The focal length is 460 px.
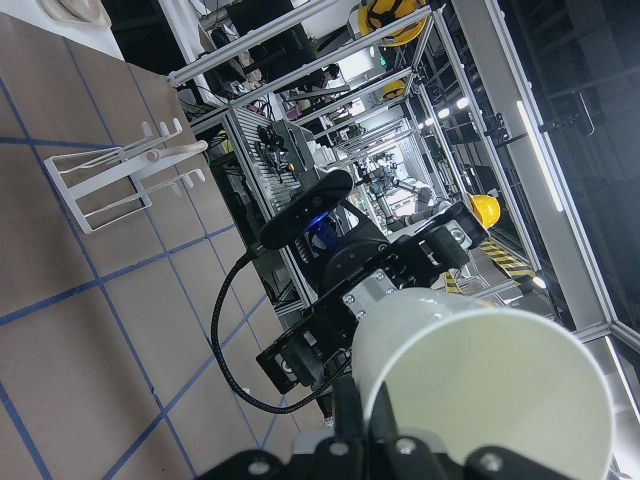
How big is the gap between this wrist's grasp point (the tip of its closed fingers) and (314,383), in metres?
0.10

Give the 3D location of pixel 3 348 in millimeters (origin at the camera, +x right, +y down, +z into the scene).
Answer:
(-371, 124, 536)

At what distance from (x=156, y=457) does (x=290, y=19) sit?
1.16m

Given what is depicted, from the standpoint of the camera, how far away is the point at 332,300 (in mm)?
279

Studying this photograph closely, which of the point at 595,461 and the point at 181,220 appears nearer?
the point at 595,461

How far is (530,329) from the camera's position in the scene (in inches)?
6.81

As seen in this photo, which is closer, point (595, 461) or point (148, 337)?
point (595, 461)

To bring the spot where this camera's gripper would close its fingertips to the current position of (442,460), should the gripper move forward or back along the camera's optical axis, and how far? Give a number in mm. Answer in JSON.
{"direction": "back", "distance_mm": 45}

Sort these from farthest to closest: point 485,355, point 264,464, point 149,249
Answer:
point 149,249
point 485,355
point 264,464

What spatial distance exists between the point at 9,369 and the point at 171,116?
91.0cm

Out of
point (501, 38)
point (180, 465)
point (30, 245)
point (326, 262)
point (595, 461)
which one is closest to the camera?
point (595, 461)

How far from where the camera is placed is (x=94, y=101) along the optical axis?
0.94 metres

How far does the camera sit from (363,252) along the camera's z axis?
1.046 feet

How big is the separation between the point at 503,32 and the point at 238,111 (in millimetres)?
1097

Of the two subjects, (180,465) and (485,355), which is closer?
(485,355)

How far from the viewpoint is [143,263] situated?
87.8cm

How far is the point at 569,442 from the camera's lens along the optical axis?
16.5 centimetres

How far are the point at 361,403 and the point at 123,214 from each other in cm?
83.7

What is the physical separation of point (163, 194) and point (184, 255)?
15.1 cm

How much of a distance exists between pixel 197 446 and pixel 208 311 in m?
0.31

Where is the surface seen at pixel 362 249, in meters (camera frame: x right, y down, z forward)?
(0.027, 0.005, 0.319)

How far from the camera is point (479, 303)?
0.17 meters

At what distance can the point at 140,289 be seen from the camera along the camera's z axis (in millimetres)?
837

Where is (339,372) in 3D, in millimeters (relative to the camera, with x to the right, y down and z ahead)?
(9, 74, 262)

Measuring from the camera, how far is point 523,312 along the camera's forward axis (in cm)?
16.7

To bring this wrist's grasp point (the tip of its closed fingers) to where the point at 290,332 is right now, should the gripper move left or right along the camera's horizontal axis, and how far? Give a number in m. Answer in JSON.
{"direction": "left", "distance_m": 0.032}

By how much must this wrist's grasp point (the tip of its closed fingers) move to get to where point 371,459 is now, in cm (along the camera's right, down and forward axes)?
(0.0, -0.1, -4.1)
